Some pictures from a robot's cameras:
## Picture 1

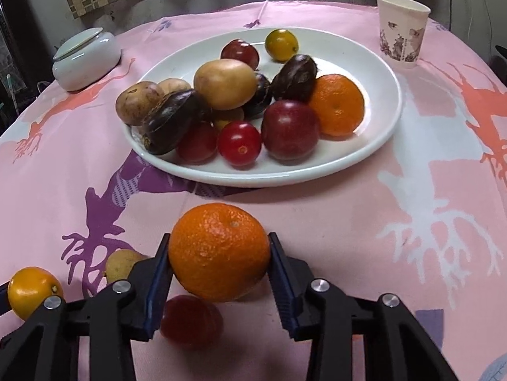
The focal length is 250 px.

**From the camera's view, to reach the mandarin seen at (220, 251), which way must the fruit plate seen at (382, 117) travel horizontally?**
left

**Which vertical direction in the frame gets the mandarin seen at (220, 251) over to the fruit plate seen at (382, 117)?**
up

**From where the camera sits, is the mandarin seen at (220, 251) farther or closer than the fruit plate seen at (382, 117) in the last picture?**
closer

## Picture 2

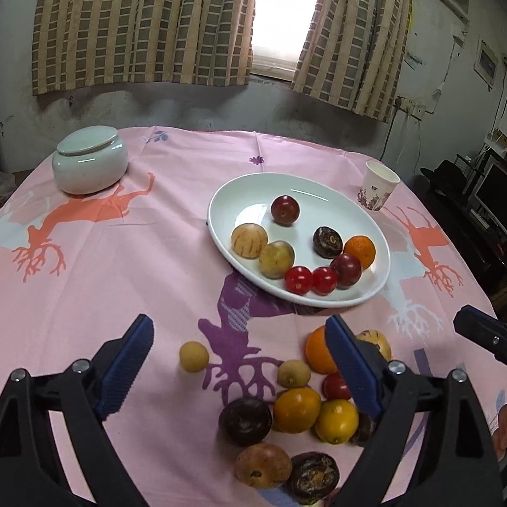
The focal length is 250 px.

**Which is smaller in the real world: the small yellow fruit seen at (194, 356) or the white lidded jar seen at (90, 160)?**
small yellow fruit

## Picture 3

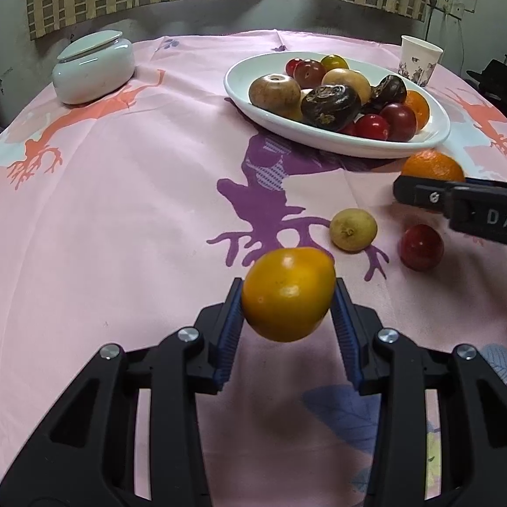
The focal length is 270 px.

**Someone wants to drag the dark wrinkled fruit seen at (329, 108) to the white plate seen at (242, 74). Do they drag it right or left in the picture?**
left

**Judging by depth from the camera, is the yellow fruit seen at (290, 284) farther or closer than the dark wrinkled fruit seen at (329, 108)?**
closer

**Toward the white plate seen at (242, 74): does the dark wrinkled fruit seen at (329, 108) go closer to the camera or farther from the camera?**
farther

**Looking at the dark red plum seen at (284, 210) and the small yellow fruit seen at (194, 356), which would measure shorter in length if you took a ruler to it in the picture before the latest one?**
small yellow fruit

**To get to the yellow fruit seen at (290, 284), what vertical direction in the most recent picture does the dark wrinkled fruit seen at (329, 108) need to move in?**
down

